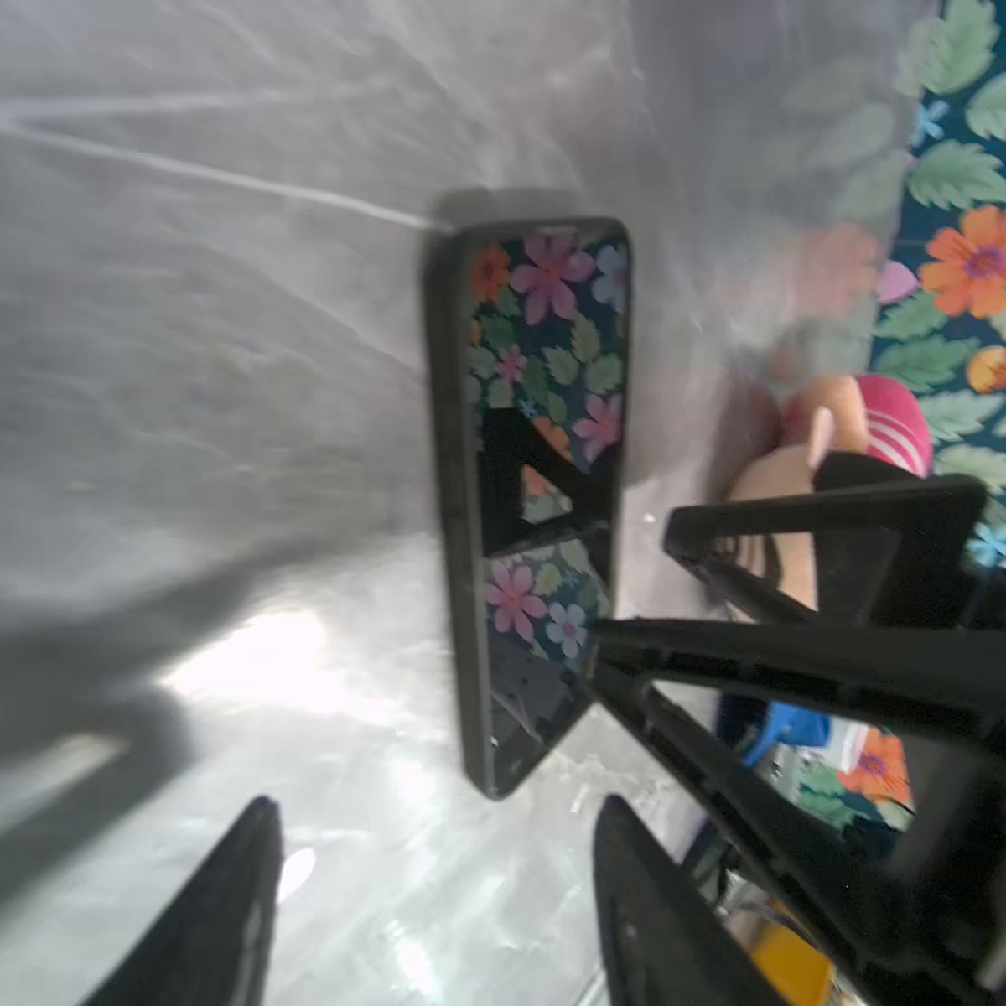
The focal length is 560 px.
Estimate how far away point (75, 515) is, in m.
0.083
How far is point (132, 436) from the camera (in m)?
0.087
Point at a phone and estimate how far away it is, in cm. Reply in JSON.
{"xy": [527, 295], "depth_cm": 13.6}
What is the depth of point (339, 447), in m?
0.115
